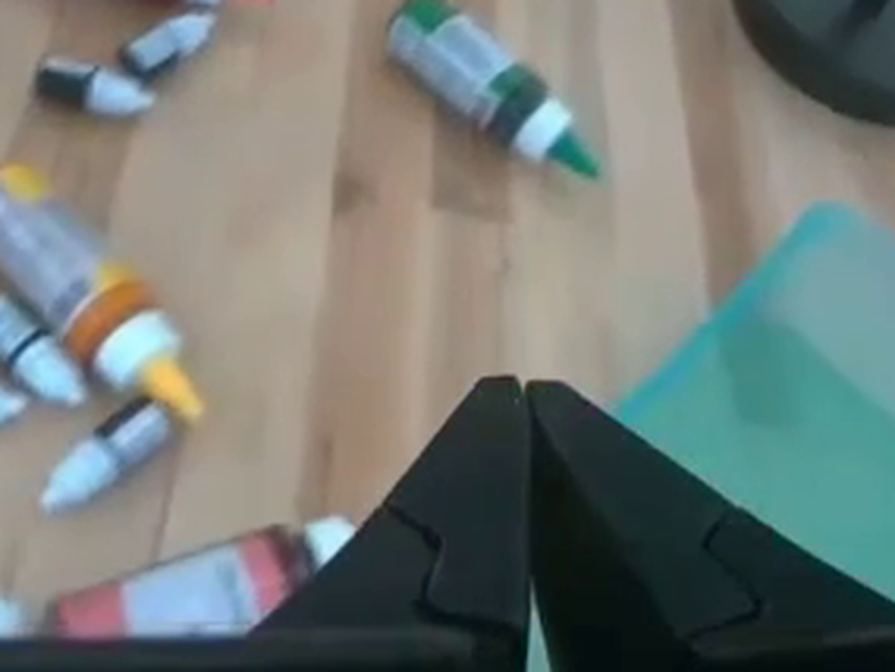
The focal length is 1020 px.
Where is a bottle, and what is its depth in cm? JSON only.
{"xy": [478, 80], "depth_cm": 46.4}
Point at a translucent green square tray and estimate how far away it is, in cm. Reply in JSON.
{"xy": [849, 403], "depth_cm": 44.7}
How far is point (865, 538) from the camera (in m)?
0.413
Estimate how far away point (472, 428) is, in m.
0.091
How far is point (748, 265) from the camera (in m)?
0.479
